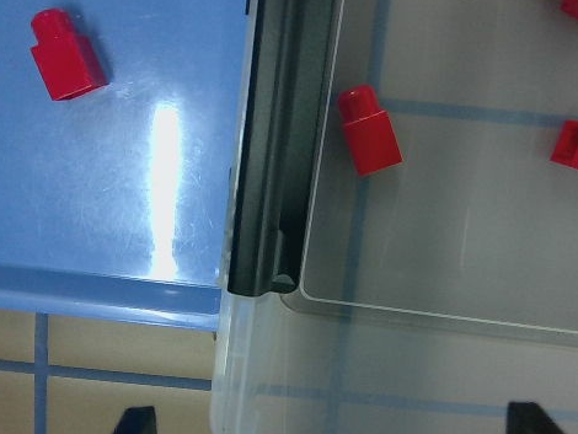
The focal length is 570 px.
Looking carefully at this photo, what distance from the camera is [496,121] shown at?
41.0 cm

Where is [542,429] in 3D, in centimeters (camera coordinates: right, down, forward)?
(5.6, 4.7, 12.8)

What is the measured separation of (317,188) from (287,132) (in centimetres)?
17.9

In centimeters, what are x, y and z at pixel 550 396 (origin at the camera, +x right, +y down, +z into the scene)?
(20.8, 14.3, 45.7)

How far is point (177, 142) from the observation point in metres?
0.416

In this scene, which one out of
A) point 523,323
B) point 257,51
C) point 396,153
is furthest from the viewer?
point 523,323

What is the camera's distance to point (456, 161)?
1.364 ft

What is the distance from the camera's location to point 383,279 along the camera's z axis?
0.436 meters

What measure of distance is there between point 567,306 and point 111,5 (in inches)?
15.91

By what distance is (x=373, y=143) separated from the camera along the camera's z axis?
0.378 meters

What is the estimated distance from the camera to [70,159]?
0.419 m

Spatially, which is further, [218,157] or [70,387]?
[70,387]

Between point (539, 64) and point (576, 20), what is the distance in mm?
37

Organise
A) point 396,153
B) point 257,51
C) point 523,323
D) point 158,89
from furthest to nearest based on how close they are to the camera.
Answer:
point 523,323 > point 158,89 > point 396,153 > point 257,51

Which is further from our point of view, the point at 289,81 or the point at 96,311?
the point at 96,311

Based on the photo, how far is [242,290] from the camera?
9.87 inches

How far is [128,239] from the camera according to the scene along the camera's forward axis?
1.416 ft

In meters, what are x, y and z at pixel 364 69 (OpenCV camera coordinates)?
(0.053, -0.104, 0.401)

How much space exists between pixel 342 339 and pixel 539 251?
163mm

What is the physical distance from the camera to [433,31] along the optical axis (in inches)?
15.60

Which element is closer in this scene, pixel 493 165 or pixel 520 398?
pixel 493 165

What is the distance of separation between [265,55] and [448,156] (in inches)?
8.74

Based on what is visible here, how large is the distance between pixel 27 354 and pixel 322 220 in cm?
25.8
